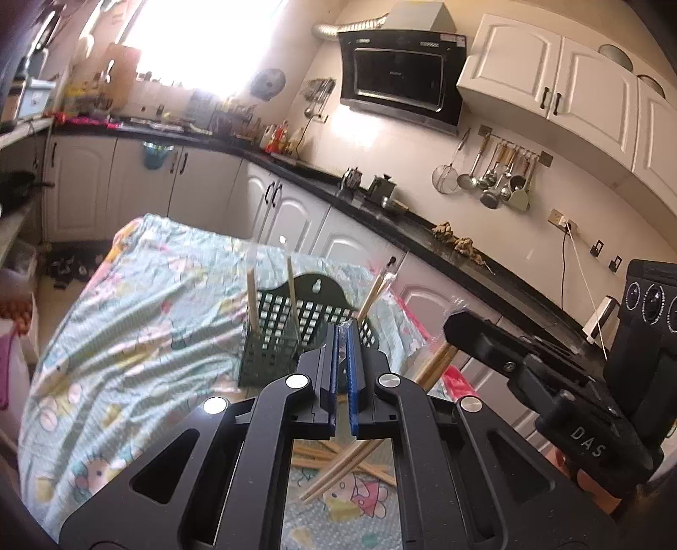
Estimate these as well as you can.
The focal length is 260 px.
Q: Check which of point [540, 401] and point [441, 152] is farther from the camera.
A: Point [441, 152].
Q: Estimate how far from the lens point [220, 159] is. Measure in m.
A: Roughly 1.37 m.
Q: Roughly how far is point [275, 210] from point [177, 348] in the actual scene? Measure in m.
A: Roughly 1.08 m.
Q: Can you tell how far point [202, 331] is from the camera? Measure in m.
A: Roughly 0.36 m.
